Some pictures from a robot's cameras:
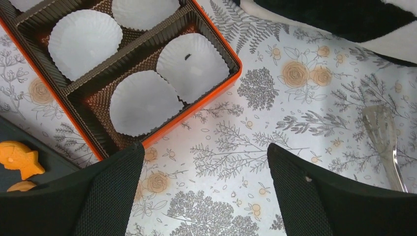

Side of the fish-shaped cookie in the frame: left.
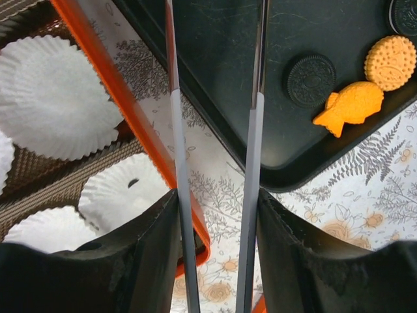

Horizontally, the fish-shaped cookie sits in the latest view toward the right.
